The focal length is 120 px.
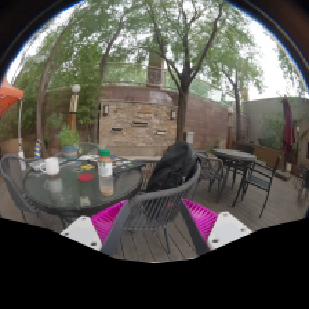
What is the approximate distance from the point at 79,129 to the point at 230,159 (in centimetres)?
364.8

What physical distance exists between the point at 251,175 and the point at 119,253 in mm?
2131

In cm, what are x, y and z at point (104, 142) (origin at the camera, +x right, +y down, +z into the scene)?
(-152.6, -33.8, 343.6)

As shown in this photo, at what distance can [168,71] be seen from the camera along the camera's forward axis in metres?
3.27

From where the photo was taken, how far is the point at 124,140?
3623 millimetres

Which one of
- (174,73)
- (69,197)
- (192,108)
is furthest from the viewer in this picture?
(192,108)

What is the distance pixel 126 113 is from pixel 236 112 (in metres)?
5.19

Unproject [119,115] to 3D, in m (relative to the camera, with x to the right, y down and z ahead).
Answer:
(-1.056, -1.163, 3.396)

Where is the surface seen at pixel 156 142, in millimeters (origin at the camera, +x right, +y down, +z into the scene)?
(68, -370, 3999)

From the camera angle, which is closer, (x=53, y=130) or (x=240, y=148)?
(x=240, y=148)

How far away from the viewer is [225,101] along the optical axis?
4963 mm

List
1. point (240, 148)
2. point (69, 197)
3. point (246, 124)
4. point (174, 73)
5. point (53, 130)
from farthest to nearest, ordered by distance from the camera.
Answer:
1. point (246, 124)
2. point (174, 73)
3. point (53, 130)
4. point (240, 148)
5. point (69, 197)

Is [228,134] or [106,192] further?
[228,134]

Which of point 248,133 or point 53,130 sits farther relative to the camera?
point 248,133

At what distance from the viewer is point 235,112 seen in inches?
193.08

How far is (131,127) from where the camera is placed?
3.62 m

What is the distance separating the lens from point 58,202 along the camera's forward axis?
0.28 meters

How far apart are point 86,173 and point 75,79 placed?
3.25 meters

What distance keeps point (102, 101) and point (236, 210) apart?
159.81 inches

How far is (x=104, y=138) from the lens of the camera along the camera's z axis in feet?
11.20

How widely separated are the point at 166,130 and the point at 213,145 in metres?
2.67

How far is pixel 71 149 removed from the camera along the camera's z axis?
0.75 meters

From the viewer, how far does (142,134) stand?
12.393 ft
